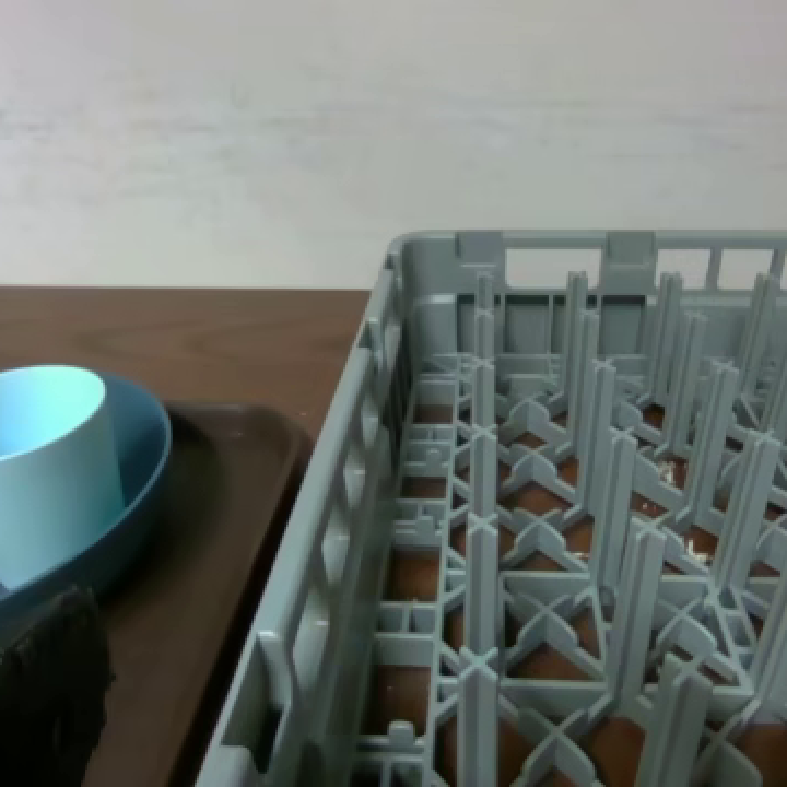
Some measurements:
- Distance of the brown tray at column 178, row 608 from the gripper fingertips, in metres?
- About 0.261 metres.
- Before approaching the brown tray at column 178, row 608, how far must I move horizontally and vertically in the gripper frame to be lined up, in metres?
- Left 0.120 metres, then down 0.151 metres.
